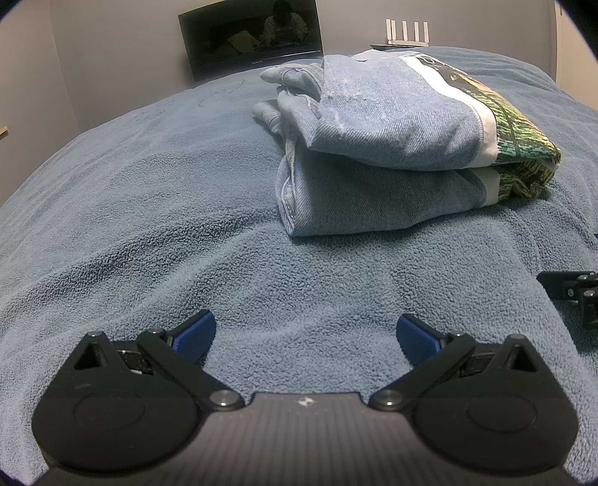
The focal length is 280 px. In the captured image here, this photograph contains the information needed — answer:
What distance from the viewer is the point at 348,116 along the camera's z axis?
148 mm

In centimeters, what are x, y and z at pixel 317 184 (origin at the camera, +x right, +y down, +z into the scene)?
(0.7, -4.2, 17.2)

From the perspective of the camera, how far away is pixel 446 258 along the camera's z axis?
6.03 inches

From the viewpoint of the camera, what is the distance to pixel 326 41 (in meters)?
1.291

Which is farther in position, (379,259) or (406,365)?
(379,259)

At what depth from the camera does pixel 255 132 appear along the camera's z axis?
0.303 meters

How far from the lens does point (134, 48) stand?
111.3cm

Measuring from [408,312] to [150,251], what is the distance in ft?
0.552

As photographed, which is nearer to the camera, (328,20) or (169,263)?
(169,263)

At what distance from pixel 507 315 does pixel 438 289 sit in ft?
0.143

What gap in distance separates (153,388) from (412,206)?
0.168 metres

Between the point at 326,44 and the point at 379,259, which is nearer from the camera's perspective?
the point at 379,259

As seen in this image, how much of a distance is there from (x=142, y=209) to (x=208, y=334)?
14.0 centimetres

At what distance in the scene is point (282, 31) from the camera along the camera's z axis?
113.9cm

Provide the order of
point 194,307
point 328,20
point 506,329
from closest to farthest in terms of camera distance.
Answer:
point 506,329, point 194,307, point 328,20

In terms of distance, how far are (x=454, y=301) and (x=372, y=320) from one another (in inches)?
1.86

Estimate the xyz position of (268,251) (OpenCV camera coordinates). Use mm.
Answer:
(-24, 0, 173)

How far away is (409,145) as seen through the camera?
143 millimetres

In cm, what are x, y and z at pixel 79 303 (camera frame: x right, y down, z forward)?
(-15.9, 3.6, 14.4)

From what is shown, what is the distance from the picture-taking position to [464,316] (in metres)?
0.127

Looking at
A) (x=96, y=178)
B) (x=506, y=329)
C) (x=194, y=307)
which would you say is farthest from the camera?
(x=96, y=178)

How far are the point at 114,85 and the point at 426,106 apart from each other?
1.957 meters

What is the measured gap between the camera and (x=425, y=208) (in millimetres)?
170
